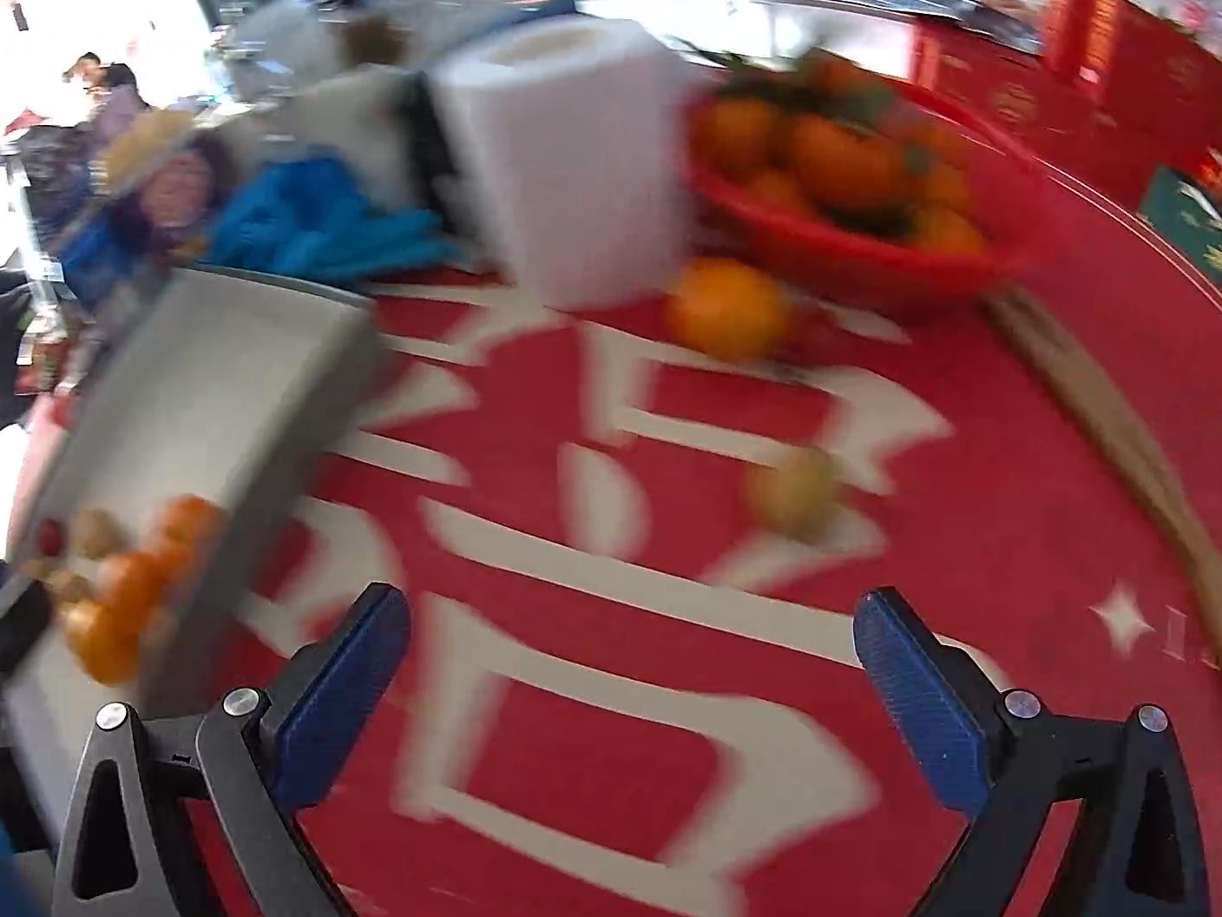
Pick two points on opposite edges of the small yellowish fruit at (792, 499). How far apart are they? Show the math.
Physical span ≈ 2.7 cm
Opposite edges: (752, 517), (843, 477)
Span in the image = √((843 − 752)² + (517 − 477)²) = 99 px
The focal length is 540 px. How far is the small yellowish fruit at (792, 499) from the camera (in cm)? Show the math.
Distance = focal length × physical span / span in the image = 540 × 2.7 / 99 = 14.7 cm
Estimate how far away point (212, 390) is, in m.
0.216
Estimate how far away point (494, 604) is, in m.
0.150
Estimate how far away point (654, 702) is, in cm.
13.0
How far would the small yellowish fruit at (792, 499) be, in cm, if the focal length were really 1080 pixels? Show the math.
Distance = focal length × physical span / span in the image = 1080 × 2.7 / 99 = 29.5 cm
